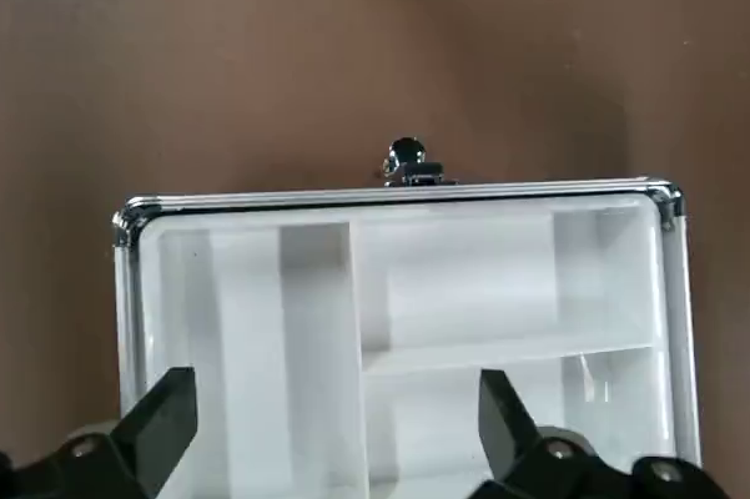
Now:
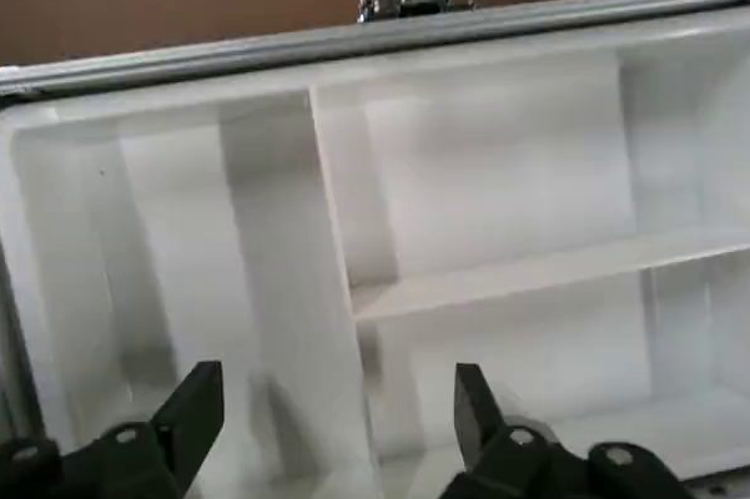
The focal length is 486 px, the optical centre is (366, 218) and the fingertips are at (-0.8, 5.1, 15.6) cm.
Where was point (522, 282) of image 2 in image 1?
[477, 359]
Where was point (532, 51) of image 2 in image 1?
[500, 209]
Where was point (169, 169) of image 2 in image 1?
[241, 259]
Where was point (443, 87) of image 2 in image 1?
[440, 225]
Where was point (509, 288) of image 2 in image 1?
[471, 361]
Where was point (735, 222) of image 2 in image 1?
[627, 328]
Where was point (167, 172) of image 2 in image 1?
[240, 261]
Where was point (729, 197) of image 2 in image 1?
[621, 312]
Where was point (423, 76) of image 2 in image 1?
[428, 218]
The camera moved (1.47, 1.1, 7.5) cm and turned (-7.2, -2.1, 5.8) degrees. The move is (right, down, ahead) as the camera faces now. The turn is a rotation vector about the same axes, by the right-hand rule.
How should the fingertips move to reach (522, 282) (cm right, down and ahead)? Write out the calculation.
Match in image 1: (477, 359)
Lens distortion: small
Without the rotation = (477, 359) rotated by (7.2, 2.1, -5.8) degrees = (503, 283)
Shift in x = 503 − 522 = -19 px
Pixels from centre = 503 − 366 = 137 px
Depth = (focal length × move right − pixels from centre × move ahead) ÷ shift = (486 × 1.47 − 137 × 7.5) ÷ (-19) = (714.42 − 1027.5) ÷ (-19) = -313.08 ÷ (-19) = 16.5 cm
Right of the camera = (x − centre x) × depth ÷ focal length = (522 − 366) × 16.5 ÷ 486 = 5.3 cm
Down from the camera = (y − centre y) × depth ÷ focal length = (282 − 218) × 16.5 ÷ 486 = 2.2 cm
Offset = (right, down, depth) − fingertips = (5.3, 2.2, 16.5) − (-0.8, 5.1, 15.6) = (6.1, -2.9, 0.9) cm
Between the fingers? no
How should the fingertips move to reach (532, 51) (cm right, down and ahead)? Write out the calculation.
Match in image 1: (500, 209)
Lens distortion: small
Without the rotation = (500, 209) rotated by (7.2, 2.1, -5.8) degrees = (516, 132)
Shift in y = 132 − 51 = 81 px
Pixels from centre = 132 − 218 = -86 px
Depth = (focal length × move down − pixels from centre × move ahead) ÷ shift = (486 × 1.1 − (-86) × 7.5) ÷ 81 = (534.6 − (-645)) ÷ 81 = 1179.6 ÷ 81 = 14.6 cm
Right of the camera = (x − centre x) × depth ÷ focal length = (532 − 366) × 14.6 ÷ 486 = 5.0 cm
Down from the camera = (y − centre y) × depth ÷ focal length = (51 − 218) × 14.6 ÷ 486 = -5.0 cm
Offset = (right, down, depth) − fingertips = (5.0, -5.0, 14.6) − (-0.8, 5.1, 15.6) = (5.8, -10.1, -1.0) cm
Between the fingers? no
